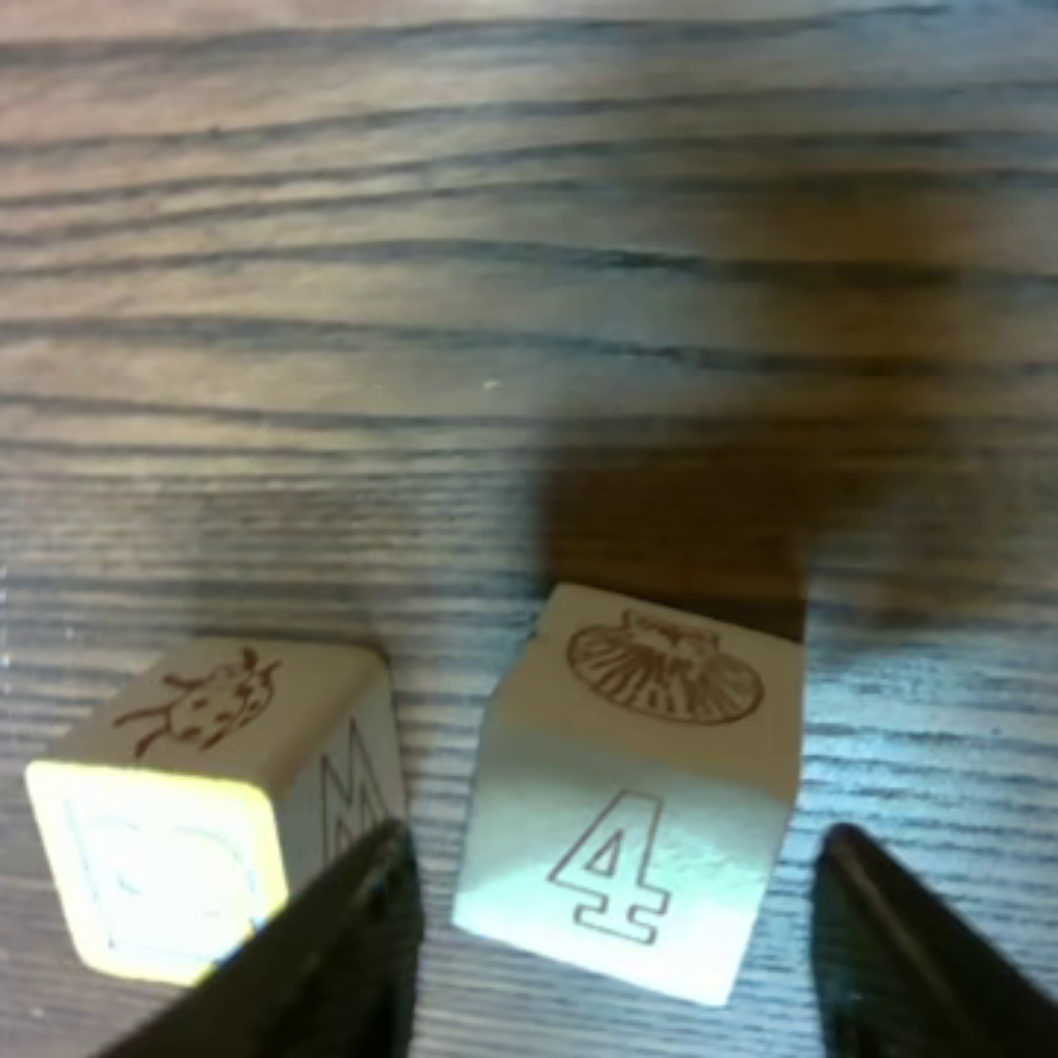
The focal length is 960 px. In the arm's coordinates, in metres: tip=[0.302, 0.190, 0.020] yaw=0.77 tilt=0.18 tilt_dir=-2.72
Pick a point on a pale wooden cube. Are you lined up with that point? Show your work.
Pale wooden cube: at (224, 777)
Spot straight below the gripper: (609, 874)
Gap right in the picture ≈ -0.040 m
Gap up in the picture ≈ 0.006 m
Picture right, in the arm's axes = (cos(yaw), sin(yaw)) = (cos(0.77), sin(0.77)) = (0.718, 0.696)
Picture up, in the arm's axes = (-sin(yaw), cos(yaw)) = (-0.696, 0.718)
Move = gap right · picture right + gap up · picture up = -0.040 · (0.718, 0.696) + 0.006 · (-0.696, 0.718) = (-0.033, -0.024) m
New position = tip + move = (0.302, 0.190) + (-0.033, -0.024) = (0.269, 0.166) m
Distance to move = √((-0.033)² + (-0.024)²) = 0.041 m
Lined up (within 0.02 m)? 0.041 ≥ 0.02, so no
